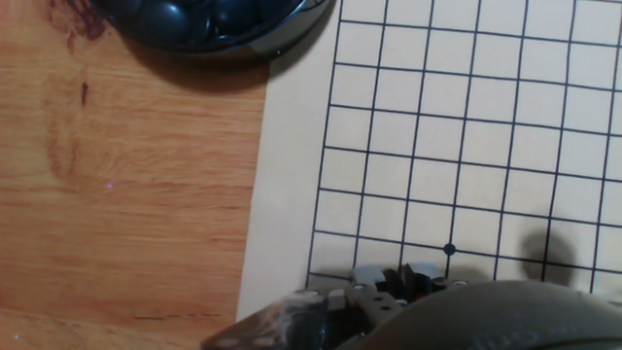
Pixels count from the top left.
Prompt: Let me know whether the point at (591, 51) is farther from the camera than 36 cm. Format: JSON
Response: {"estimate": false}

Prompt: Let me know whether the star point at (449, 249) is farther from the camera than 10 cm. Format: JSON
Response: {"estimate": true}

Prompt: Let me know whether the point at (455, 236) is farther from the camera than 48 cm. Format: JSON
Response: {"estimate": false}

Prompt: Let me know whether the point at (401, 138) is farther from the camera than 50 cm. Format: JSON
Response: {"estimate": false}

